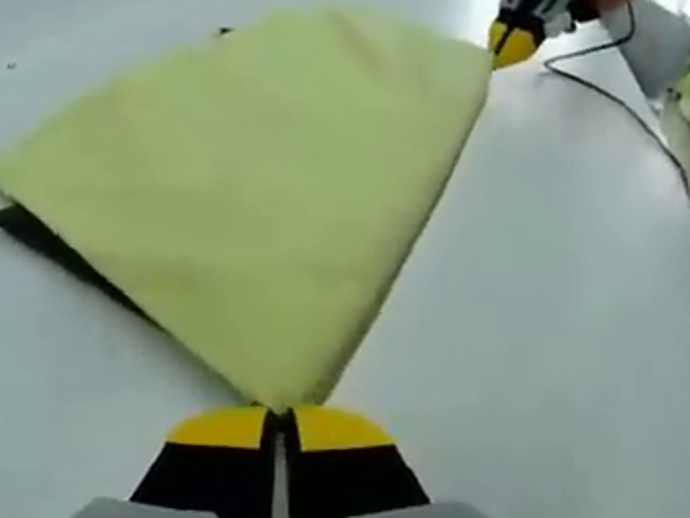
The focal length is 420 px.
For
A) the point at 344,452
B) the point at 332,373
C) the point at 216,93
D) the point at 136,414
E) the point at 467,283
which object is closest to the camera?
the point at 344,452

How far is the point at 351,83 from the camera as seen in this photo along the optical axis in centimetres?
25.8

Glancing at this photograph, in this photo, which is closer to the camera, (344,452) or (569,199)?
(344,452)

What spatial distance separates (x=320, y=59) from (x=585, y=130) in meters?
0.24

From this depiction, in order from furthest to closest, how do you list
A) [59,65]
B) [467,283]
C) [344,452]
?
[59,65]
[467,283]
[344,452]

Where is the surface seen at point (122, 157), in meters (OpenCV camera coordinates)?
(-0.107, -0.048, 0.177)

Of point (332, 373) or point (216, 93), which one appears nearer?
point (332, 373)

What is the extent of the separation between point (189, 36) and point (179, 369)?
30.1cm

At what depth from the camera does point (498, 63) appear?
1.124ft

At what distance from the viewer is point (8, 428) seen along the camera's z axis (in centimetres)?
10.0

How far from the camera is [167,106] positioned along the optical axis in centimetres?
20.6

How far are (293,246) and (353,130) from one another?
0.10 meters

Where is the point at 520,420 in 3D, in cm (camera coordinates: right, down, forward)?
(6.9, 6.3, 14.4)

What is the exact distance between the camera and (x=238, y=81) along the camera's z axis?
0.762 feet

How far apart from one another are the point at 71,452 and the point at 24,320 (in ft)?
0.19

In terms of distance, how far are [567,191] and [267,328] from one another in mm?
217

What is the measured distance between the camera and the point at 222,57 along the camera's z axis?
0.25 meters

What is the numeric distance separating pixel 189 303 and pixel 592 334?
0.18 metres

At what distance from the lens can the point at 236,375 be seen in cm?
12.9

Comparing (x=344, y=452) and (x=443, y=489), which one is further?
(x=443, y=489)

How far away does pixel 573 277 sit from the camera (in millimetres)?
198

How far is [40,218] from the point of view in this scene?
5.97 inches

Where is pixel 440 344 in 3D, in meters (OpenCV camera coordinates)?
(0.038, 0.034, 0.160)
